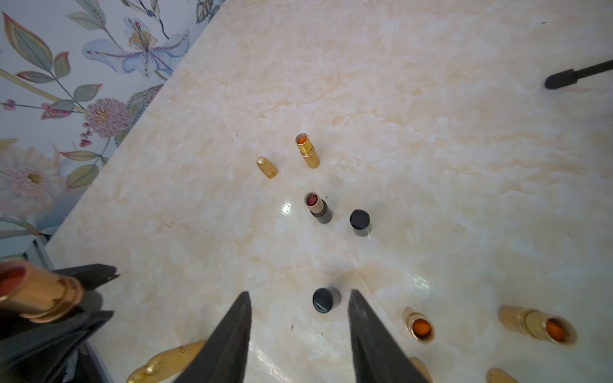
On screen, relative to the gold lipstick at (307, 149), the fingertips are lower.
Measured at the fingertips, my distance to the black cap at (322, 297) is 0.115 m.
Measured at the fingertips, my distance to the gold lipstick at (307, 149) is 0.193 m.
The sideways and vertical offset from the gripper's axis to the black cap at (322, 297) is 0.020 m right and 0.088 m down.
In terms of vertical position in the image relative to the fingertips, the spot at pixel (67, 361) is further down.
